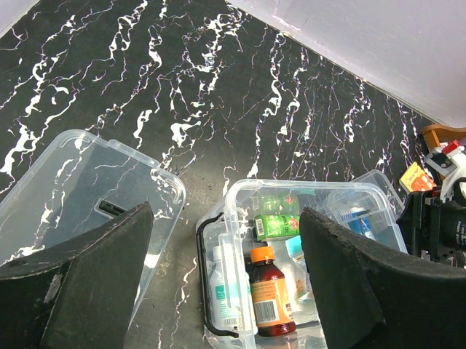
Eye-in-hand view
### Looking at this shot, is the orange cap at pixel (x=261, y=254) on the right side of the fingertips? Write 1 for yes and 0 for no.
1

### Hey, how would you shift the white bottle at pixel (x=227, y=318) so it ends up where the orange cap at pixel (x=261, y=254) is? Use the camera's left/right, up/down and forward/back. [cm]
4.1 cm to the right, 5.2 cm up, 5.7 cm forward

